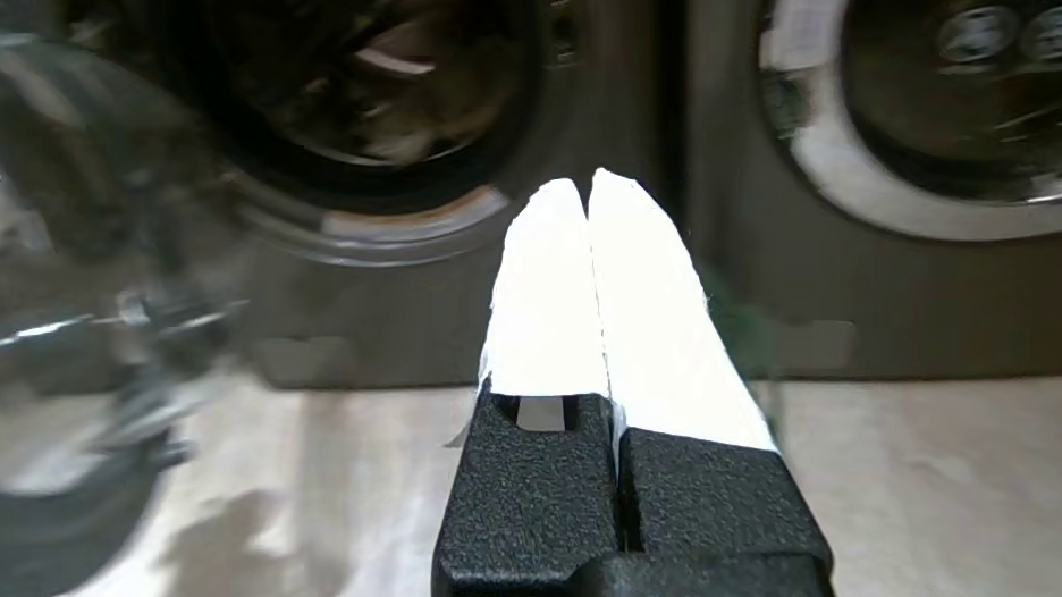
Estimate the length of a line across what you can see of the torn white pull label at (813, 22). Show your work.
Actual span ≈ 6.4 cm
Edges: (774, 15), (842, 28)
Apparent span = sqrt((842 - 774)^2 + (28 - 15)^2) = 69 px
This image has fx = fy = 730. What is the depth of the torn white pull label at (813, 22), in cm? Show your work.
Depth = focal length * actual span / apparent span = 730 * 6.4 / 69 = 67.7 cm
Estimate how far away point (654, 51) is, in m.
0.784
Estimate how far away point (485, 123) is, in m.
0.832
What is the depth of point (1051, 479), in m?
0.925
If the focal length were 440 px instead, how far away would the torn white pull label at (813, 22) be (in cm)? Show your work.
Depth = focal length * actual span / apparent span = 440 * 6.4 / 69 = 40.8 cm
